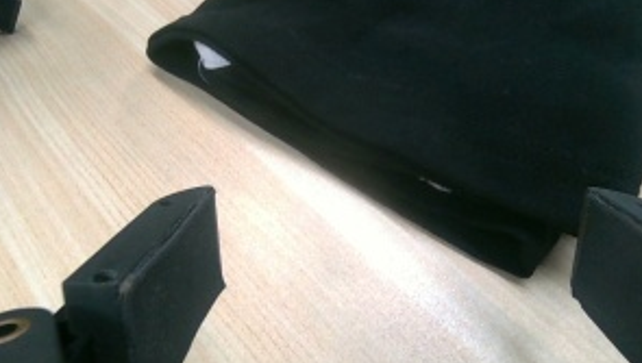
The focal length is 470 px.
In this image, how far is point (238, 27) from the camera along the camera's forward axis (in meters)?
0.176

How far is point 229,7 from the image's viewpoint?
0.189 m

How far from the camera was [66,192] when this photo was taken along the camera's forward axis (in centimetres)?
17.7

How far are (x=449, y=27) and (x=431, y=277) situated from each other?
0.274 feet

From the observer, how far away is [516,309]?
0.425 ft

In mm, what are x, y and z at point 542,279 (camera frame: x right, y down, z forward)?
(64, 28, 133)

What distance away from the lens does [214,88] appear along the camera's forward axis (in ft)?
0.616

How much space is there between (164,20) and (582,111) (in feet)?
0.610

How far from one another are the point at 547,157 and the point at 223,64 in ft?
0.373

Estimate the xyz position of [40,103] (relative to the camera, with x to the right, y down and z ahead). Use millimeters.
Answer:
(-118, -33, 206)

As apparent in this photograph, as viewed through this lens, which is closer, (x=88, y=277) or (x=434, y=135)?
(x=88, y=277)

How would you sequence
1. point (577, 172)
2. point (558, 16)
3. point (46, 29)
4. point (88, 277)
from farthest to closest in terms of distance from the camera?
point (46, 29) → point (558, 16) → point (577, 172) → point (88, 277)

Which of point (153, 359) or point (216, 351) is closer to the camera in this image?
point (153, 359)

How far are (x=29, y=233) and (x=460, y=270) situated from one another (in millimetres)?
145

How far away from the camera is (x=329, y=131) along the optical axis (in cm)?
15.4

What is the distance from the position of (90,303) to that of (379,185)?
0.345 ft

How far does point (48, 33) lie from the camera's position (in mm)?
235

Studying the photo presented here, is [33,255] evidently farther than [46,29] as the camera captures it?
No

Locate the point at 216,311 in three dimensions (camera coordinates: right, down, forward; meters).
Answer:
(-0.031, 0.039, 0.142)

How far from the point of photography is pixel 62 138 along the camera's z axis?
0.193m

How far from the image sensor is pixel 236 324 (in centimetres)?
13.9

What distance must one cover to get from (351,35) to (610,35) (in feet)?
0.276

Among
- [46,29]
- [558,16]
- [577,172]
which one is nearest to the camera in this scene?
[577,172]
